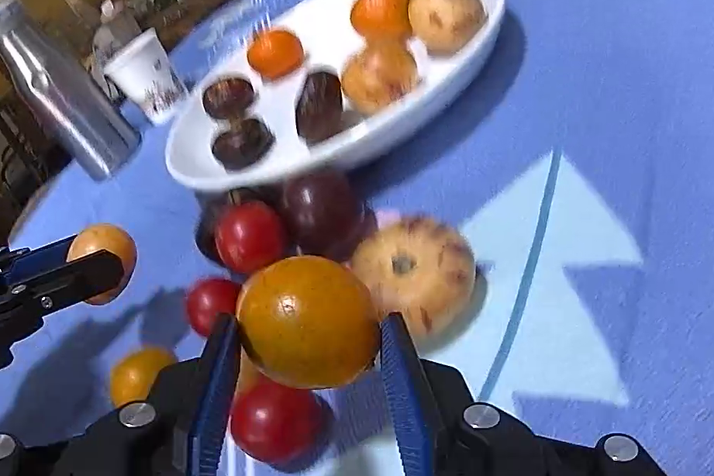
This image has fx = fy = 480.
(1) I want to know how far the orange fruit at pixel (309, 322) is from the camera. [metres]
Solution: 0.115
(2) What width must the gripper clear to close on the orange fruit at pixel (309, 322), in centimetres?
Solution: 3.4
